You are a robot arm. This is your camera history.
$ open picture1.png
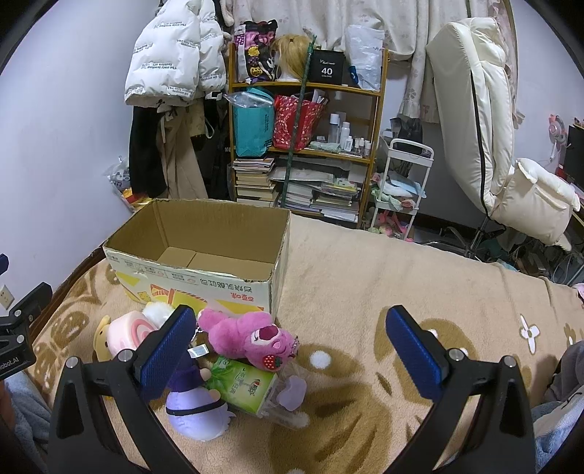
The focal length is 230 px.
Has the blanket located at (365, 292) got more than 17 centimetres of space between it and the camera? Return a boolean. true
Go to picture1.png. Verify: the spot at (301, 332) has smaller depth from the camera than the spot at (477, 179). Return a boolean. true
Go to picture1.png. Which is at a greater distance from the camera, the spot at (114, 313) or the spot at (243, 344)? the spot at (114, 313)
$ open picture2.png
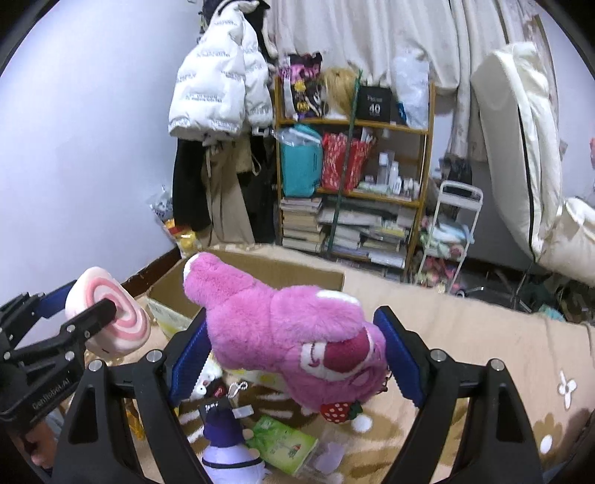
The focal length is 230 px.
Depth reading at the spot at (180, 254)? 130.8 centimetres
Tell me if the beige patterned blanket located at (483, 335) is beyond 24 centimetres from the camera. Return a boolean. true
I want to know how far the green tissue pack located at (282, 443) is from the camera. 17.9 centimetres
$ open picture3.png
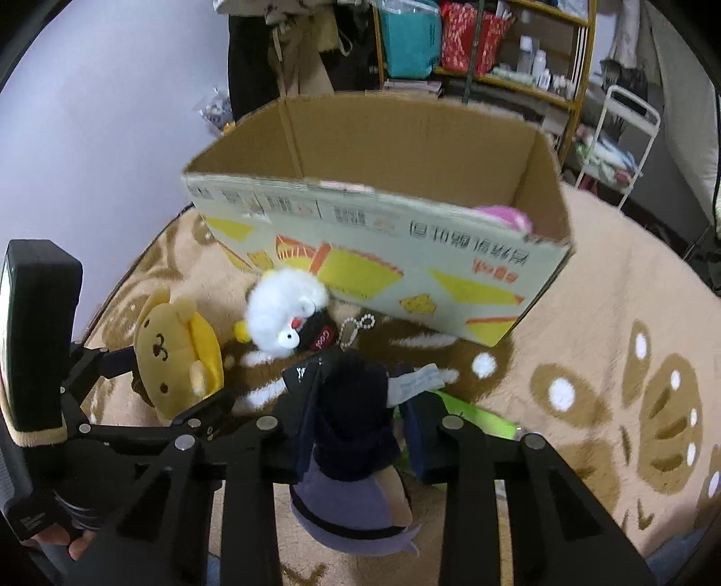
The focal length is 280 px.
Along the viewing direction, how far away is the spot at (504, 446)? 6.7 centimetres
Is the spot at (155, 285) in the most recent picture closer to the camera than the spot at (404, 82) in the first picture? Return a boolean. true
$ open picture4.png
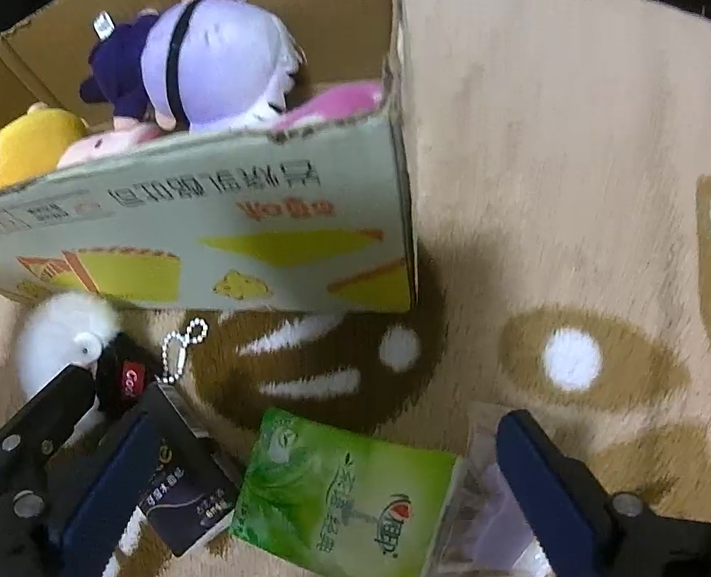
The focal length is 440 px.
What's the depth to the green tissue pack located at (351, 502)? 12.8 centimetres
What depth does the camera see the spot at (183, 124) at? 17.9 centimetres
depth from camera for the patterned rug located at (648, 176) 18.8 centimetres
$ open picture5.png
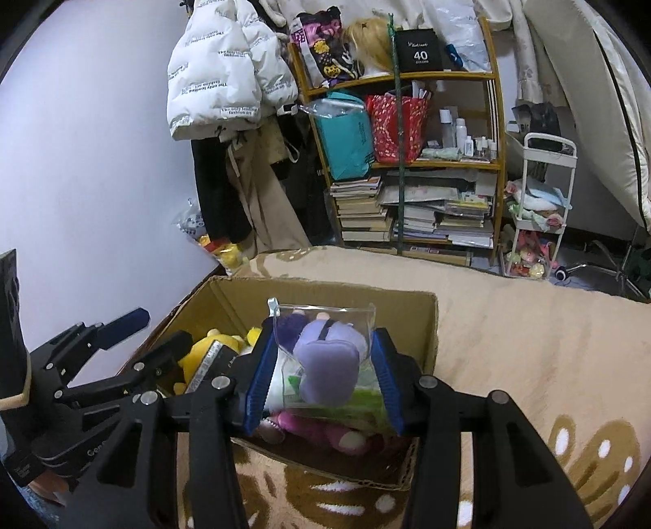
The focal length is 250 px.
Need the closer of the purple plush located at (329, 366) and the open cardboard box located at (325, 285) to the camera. the purple plush
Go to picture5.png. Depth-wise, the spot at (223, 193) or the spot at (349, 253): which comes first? the spot at (349, 253)
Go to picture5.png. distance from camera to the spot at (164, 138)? 84.6 centimetres
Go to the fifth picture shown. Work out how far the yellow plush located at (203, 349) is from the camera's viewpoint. 23.3 centimetres
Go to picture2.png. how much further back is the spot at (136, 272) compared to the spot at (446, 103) 24.5 centimetres
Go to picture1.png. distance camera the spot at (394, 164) 101.0 centimetres
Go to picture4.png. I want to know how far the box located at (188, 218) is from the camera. 11.3 centimetres
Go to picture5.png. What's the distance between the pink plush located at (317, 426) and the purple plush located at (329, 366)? 9.0 centimetres
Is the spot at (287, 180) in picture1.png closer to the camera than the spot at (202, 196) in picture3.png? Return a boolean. false
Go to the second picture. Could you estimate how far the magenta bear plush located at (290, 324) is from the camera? 9.0 centimetres
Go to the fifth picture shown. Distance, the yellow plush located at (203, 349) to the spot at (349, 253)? 31.8 centimetres
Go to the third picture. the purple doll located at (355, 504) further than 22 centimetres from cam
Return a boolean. false
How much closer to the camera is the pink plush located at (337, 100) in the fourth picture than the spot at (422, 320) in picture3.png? 5.3 centimetres
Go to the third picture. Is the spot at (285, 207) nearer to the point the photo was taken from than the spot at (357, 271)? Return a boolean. true
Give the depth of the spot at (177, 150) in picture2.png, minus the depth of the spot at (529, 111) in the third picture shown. 25.0 centimetres
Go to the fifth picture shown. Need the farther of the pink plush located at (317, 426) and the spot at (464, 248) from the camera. the spot at (464, 248)
